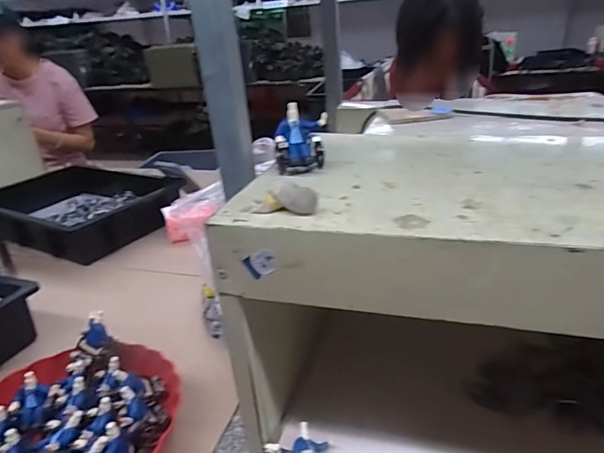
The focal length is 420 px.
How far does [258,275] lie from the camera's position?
34.0 centimetres

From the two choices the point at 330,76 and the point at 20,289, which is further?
the point at 330,76

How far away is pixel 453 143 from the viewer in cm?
48.8

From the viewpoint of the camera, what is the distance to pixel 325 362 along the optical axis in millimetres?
542

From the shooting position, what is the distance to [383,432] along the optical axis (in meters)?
0.495

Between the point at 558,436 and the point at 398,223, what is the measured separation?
1.061 feet

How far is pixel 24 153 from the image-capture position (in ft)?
3.926

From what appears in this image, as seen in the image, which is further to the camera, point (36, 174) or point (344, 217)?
point (36, 174)

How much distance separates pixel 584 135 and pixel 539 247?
0.302 metres

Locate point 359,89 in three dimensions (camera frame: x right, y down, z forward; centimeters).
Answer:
(16.6, -39.0, 120.3)

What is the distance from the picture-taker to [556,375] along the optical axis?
48.2 centimetres

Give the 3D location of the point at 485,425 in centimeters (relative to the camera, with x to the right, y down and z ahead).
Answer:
(20.7, 22.3, 46.8)

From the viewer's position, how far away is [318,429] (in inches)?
19.59

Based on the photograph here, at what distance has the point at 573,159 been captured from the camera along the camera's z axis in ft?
1.297

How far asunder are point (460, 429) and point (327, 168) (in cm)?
33.2

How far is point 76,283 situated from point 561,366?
859mm

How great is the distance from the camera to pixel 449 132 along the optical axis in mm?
541

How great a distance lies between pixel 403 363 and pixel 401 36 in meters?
0.804

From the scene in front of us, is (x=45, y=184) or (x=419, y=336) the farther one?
(x=45, y=184)

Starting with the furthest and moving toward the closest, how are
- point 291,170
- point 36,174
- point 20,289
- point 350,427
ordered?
point 36,174 → point 20,289 → point 350,427 → point 291,170

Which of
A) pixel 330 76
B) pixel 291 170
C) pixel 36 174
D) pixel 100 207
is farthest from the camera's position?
pixel 36 174

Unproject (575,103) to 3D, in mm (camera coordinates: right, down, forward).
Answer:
(434, -195, 656)

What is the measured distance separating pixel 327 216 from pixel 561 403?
35.3 centimetres
